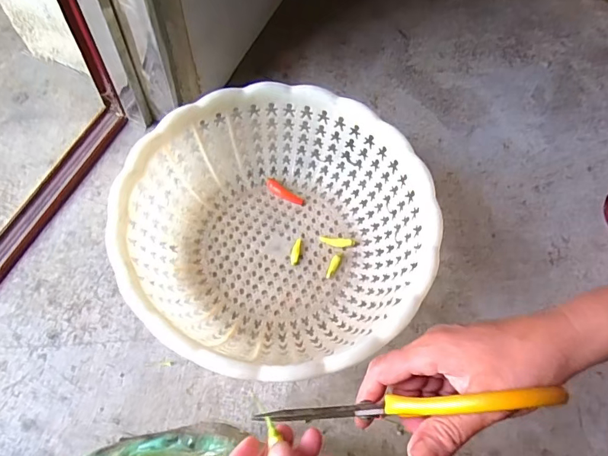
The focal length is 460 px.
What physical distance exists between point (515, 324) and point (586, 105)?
622 mm

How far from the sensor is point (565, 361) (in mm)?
267

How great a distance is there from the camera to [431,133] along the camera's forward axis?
0.69 m

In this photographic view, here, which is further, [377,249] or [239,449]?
[377,249]

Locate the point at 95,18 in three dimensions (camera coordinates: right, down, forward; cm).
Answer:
(-23.3, -23.4, 51.3)

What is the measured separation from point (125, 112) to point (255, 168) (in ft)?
0.67

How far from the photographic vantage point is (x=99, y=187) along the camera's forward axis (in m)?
0.61

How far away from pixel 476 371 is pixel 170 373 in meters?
0.35

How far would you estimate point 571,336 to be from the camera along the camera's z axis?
272 millimetres

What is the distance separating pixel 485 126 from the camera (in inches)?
27.55

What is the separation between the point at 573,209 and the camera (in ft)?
2.11

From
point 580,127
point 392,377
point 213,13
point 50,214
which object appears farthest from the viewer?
point 213,13

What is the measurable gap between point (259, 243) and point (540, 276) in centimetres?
36.3

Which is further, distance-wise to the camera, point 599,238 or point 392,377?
point 599,238

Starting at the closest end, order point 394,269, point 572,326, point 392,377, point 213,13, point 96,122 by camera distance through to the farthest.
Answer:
point 572,326
point 392,377
point 394,269
point 96,122
point 213,13

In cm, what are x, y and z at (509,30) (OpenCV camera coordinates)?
(36.8, -35.3, 82.2)

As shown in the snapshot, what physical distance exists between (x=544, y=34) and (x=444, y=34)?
0.19 meters

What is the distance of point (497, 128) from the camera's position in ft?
2.30

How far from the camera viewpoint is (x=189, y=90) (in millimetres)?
620

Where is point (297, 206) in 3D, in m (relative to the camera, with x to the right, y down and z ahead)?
(-0.009, -0.028, 0.606)

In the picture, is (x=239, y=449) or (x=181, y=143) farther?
(x=181, y=143)

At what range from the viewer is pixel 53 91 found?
0.68 metres

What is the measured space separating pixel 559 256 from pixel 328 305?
31.9 centimetres
